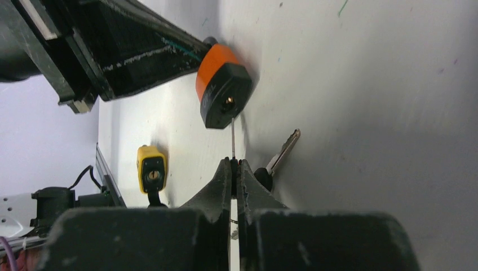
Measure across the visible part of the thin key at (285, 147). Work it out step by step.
True size ≈ 3.1 cm
Endpoints: (268, 173), (299, 129)
Size in the image = sqrt((299 - 268)^2 + (173 - 129)^2) = 54 px
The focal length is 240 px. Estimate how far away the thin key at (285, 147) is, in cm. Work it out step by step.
Depth = focal length * true size / size in the image = 240 * 3.1 / 54 = 13.8 cm
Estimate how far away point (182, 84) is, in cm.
24.9
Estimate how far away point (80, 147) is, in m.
0.749
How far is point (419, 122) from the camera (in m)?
0.087
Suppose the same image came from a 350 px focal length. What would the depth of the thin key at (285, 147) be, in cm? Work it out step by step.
Depth = focal length * true size / size in the image = 350 * 3.1 / 54 = 20.1 cm
